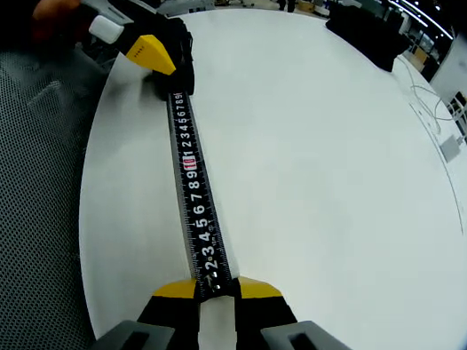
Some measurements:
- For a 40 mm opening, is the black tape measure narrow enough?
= yes
